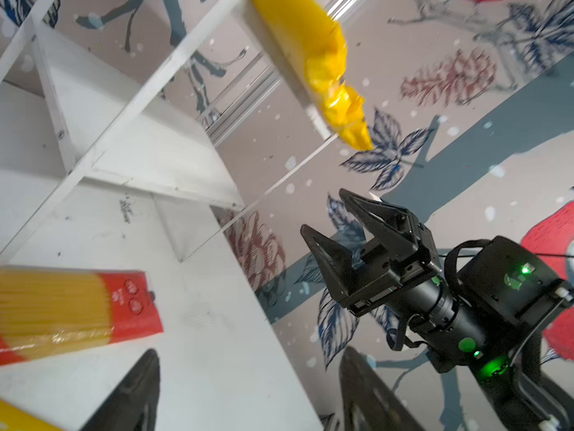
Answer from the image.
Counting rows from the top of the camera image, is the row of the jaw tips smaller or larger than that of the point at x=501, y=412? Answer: smaller
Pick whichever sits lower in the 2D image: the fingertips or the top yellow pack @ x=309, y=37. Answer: the fingertips
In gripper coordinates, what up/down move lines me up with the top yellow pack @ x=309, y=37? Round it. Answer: 9 cm up
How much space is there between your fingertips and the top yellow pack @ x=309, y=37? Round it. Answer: 16 cm
